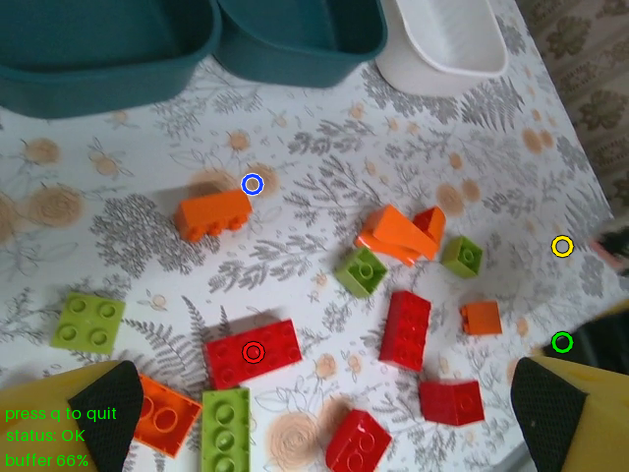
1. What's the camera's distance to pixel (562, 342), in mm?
277 millimetres.
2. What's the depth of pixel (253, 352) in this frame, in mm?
262 millimetres.
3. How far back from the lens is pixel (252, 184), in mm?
319 millimetres.
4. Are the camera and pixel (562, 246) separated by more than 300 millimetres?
Yes.
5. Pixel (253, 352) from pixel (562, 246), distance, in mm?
448 millimetres.
